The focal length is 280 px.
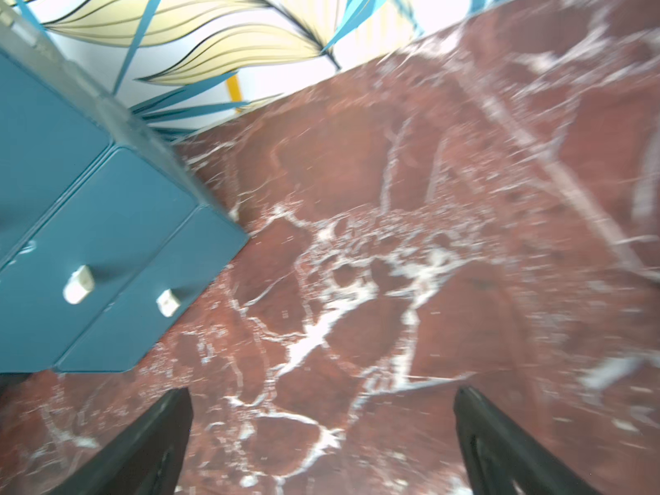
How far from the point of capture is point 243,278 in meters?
0.289

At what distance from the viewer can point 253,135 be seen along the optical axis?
367 mm

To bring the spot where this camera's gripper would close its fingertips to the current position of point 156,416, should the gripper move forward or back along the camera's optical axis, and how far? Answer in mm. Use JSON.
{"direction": "back", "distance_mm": 18}

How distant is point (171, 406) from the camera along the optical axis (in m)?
0.083

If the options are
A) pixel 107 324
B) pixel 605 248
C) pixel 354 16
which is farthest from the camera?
pixel 354 16

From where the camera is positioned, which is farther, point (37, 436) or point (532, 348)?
point (37, 436)

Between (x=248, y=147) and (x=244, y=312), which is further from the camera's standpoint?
(x=248, y=147)

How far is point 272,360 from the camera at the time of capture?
0.814ft

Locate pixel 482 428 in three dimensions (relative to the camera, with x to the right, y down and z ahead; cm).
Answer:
(4.3, 4.8, 8.2)

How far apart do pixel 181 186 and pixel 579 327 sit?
29.5 cm

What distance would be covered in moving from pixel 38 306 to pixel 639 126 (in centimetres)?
46.1

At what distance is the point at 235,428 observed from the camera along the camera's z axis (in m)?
0.237

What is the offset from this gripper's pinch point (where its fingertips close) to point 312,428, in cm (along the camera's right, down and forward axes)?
(-1.1, 8.2, 12.3)

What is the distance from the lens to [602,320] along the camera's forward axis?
0.617 ft

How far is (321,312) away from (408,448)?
0.367 feet

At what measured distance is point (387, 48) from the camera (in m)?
0.350

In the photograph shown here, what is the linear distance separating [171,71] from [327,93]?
216mm

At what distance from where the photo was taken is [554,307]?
0.651ft

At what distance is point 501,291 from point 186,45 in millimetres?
430

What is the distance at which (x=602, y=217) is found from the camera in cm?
20.8

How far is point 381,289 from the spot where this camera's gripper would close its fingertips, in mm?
152

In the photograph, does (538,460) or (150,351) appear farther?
(150,351)

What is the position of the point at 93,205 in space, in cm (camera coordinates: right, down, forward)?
(-15.4, -2.5, 17.5)

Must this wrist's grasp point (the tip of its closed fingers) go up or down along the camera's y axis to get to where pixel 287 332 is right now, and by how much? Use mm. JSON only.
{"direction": "down", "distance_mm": 23}

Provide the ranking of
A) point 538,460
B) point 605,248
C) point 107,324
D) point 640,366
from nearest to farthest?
point 538,460 → point 640,366 → point 605,248 → point 107,324

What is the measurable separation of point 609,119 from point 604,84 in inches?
1.37

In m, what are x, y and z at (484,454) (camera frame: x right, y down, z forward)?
(0.045, 0.057, 0.084)
